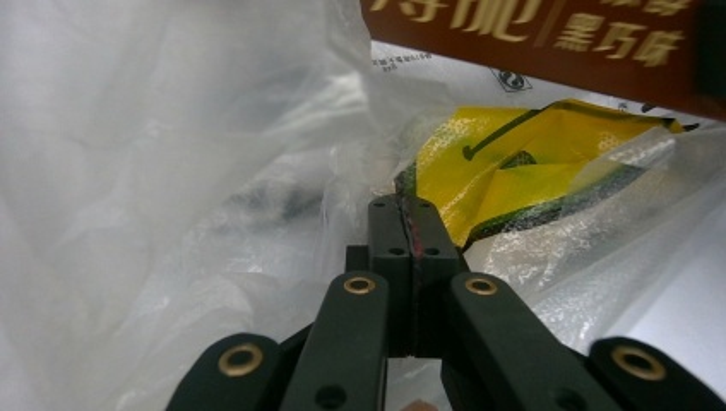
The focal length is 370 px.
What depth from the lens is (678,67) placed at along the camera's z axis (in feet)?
0.287

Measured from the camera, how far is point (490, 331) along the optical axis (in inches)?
2.28

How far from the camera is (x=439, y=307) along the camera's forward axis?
76mm

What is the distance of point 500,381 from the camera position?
5.1 cm
